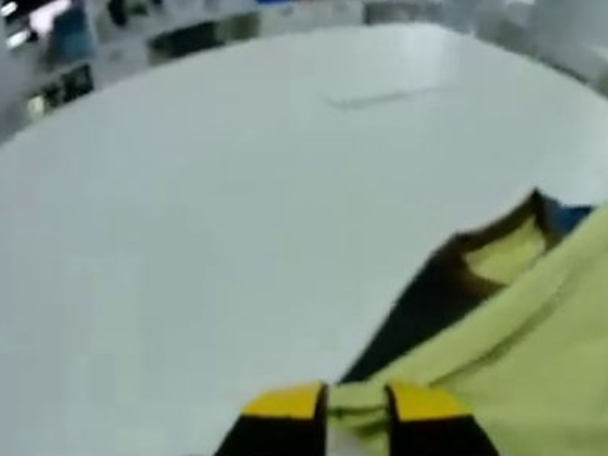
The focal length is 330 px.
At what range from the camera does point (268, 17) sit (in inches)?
76.02

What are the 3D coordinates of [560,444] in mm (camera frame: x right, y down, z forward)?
(142, 125, 116)

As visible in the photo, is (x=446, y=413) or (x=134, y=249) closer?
(x=446, y=413)

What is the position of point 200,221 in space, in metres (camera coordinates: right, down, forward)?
(-0.096, -0.006, 0.297)

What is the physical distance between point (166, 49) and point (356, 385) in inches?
128.43

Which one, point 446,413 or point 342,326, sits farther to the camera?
point 342,326

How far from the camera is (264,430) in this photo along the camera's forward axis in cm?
7.9

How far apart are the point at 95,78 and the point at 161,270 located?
82.97 inches

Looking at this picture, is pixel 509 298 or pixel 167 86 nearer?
pixel 509 298

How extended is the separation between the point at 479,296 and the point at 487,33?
3.716m

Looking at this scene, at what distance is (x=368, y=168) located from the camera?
0.332 m

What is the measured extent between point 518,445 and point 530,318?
0.292 ft

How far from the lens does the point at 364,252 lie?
25.1cm

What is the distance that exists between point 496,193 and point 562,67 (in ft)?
15.183

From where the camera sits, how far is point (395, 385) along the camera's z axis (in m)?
0.103

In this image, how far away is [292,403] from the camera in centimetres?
9.3

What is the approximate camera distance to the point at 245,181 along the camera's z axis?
1.103ft

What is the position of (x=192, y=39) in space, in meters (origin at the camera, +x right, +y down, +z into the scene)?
(-1.097, -1.752, 2.632)

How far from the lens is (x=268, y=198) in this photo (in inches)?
12.29

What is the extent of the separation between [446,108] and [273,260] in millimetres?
362

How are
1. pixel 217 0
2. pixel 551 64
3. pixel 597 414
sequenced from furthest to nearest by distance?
1. pixel 551 64
2. pixel 217 0
3. pixel 597 414

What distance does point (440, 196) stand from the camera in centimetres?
29.2

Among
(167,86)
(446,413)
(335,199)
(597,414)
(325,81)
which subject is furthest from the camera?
(167,86)
